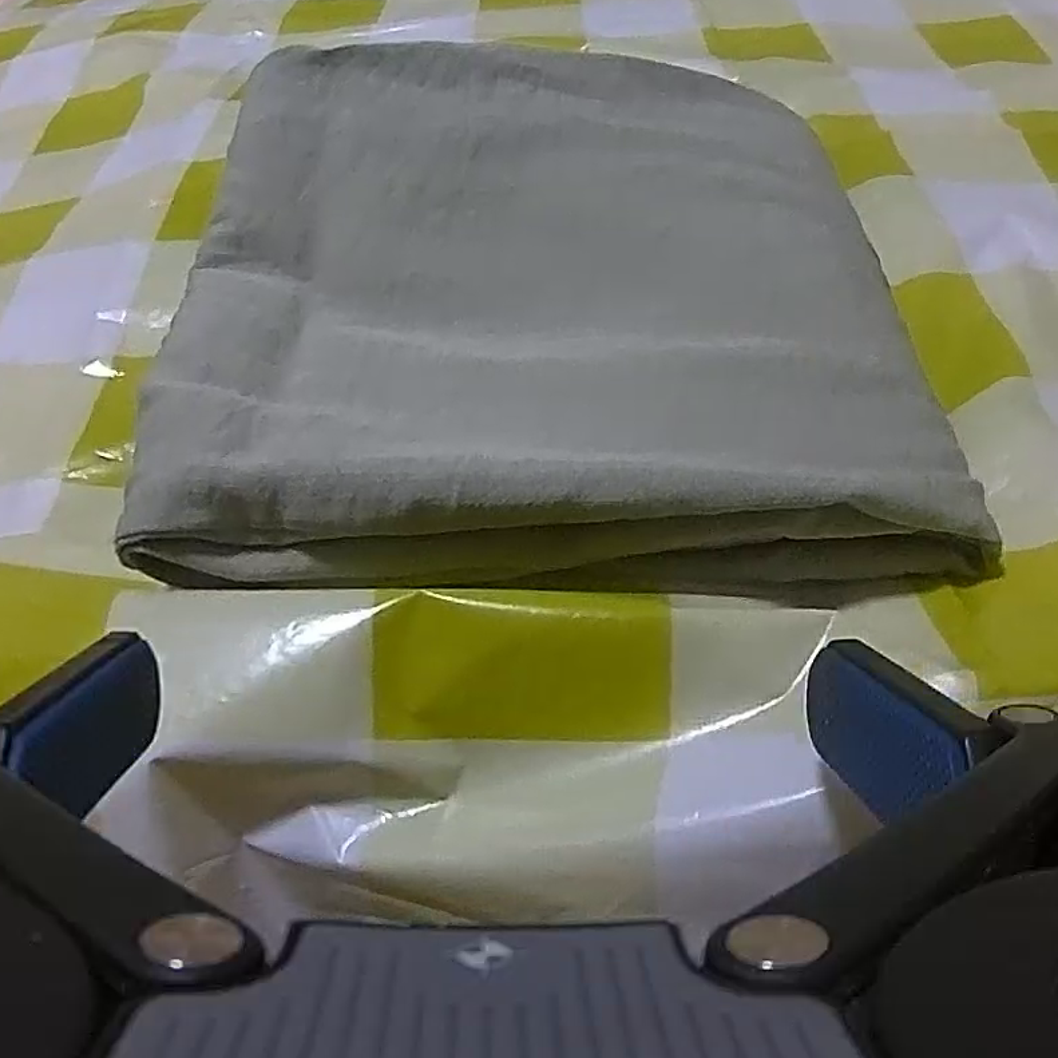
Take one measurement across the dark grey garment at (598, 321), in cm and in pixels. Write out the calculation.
Physical size ≈ 18.7 cm
Edges: (178, 310), (904, 330)
Apparent size = √((904 - 178)² + (330 - 310)²) = 726 px
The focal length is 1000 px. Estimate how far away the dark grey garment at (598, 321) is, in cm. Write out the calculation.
Distance = focal length × physical size / apparent size = 1000 × 18.7 / 726 = 25.8 cm
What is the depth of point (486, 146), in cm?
30.7
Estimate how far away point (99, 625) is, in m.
0.20
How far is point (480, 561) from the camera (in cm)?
19.6
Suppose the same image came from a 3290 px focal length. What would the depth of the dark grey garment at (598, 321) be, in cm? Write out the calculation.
Distance = focal length × physical size / apparent size = 3290 × 18.7 / 726 = 84.7 cm
